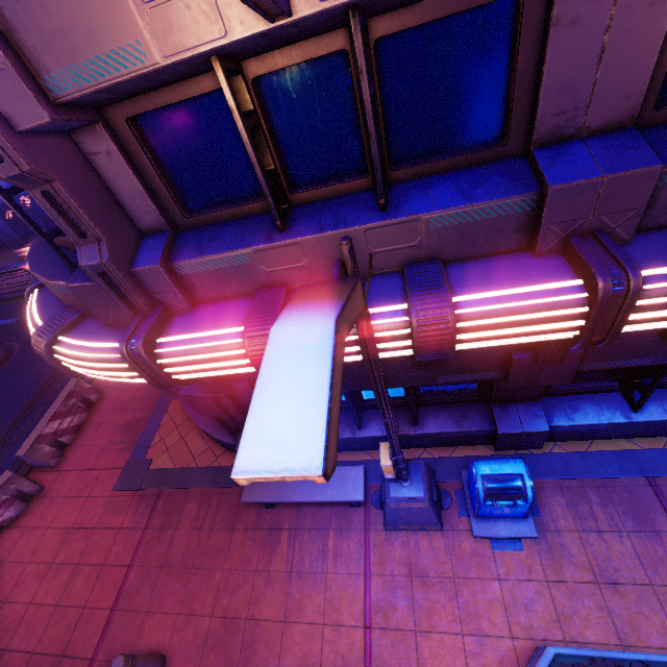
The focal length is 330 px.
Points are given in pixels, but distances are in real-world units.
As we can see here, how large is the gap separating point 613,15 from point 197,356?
192 inches

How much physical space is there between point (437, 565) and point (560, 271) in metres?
5.23

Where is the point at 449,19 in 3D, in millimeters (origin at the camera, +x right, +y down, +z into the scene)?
(999, -2701, 2867)

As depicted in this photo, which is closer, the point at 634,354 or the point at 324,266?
the point at 324,266

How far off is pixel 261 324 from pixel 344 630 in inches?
210

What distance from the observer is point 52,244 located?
13.7 feet

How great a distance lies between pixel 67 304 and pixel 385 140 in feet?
17.9

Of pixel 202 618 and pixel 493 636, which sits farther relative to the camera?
pixel 202 618

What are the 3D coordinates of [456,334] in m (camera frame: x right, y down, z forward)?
(1.27, 0.01, 3.42)

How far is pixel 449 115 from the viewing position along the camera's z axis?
3369mm

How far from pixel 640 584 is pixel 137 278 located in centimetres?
832

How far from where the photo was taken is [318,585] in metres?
5.96

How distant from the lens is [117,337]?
14.6 feet

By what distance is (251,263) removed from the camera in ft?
13.0

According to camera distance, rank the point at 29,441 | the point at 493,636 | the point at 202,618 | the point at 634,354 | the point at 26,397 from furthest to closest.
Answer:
the point at 26,397 > the point at 29,441 > the point at 202,618 > the point at 493,636 > the point at 634,354

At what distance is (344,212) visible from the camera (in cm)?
370

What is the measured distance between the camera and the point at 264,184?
11.2ft

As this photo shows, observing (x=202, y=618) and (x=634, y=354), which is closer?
(x=634, y=354)

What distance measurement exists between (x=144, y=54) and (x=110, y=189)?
5.68 ft

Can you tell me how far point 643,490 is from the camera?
18.8 feet

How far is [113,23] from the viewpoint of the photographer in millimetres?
2486

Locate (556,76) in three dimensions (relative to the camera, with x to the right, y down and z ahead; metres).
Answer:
(1.91, -2.21, 2.87)

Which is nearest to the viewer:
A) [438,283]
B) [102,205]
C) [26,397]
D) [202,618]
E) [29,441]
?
[438,283]
